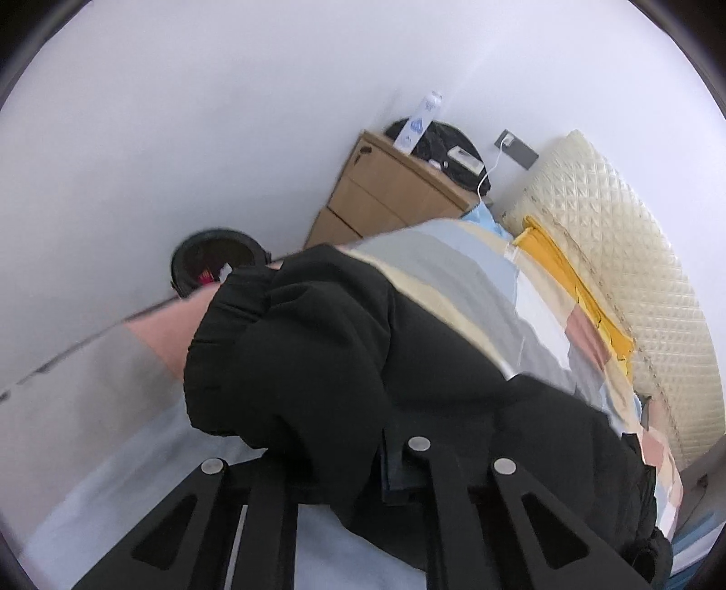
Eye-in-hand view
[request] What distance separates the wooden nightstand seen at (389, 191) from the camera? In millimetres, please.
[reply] About 746 millimetres.
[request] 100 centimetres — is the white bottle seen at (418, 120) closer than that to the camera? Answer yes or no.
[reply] yes
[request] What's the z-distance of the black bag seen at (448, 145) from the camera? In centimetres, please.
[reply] It's about 82.4 centimetres away.
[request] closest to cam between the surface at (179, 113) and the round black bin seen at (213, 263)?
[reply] The surface at (179, 113) is closer.
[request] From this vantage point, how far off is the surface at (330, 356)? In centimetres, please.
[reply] 7.7 centimetres or so.
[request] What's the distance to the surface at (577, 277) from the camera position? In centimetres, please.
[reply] It's 67.9 centimetres away.
